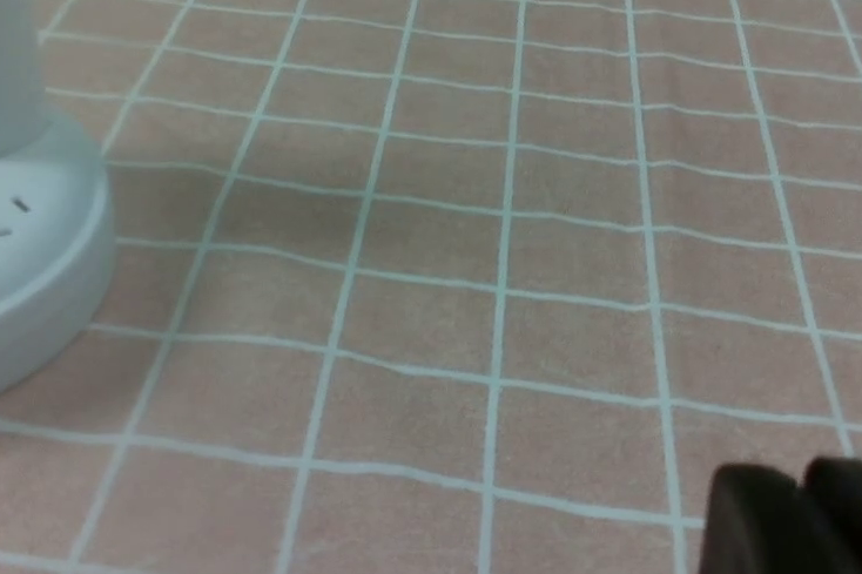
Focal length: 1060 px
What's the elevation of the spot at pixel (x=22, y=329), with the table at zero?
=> about 1.8 cm
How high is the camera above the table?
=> about 22.7 cm
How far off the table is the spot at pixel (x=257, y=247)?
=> about 0.0 cm
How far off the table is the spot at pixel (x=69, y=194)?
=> about 3.0 cm
